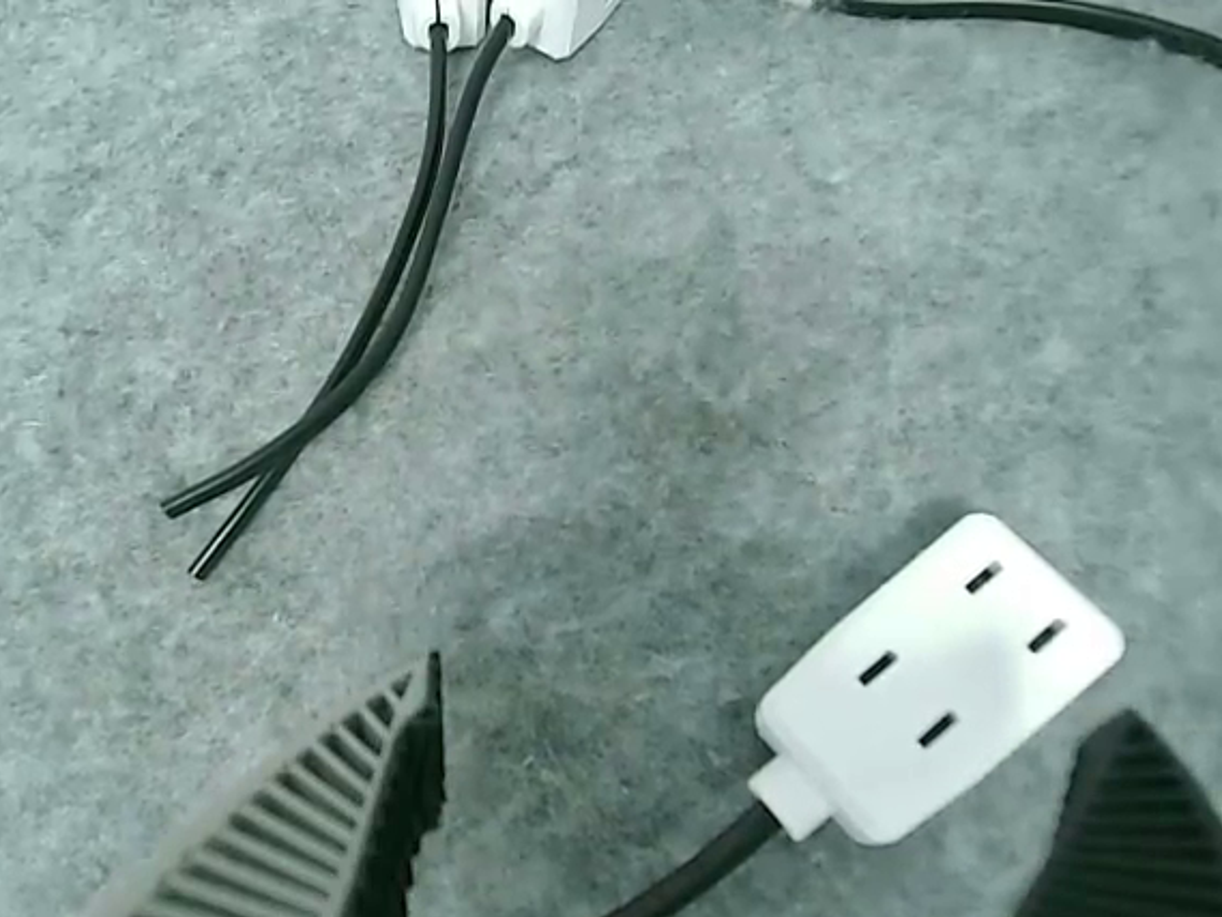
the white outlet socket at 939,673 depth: 6 inches
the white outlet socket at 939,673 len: 2 inches
